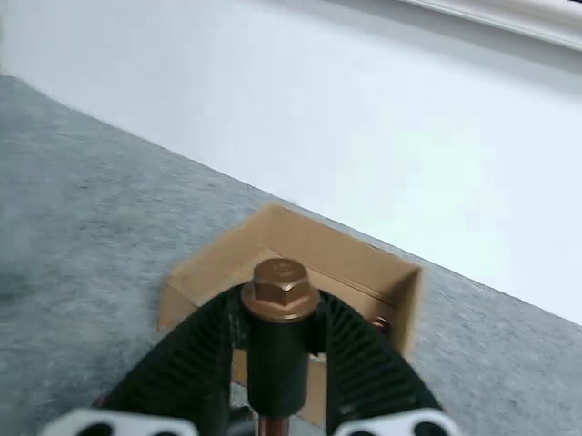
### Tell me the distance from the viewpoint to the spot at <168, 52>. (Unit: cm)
50.6cm

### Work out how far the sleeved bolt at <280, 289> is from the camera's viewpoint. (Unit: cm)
10.9cm

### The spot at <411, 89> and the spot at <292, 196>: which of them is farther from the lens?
the spot at <292, 196>

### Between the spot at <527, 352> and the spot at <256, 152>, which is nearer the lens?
the spot at <527, 352>

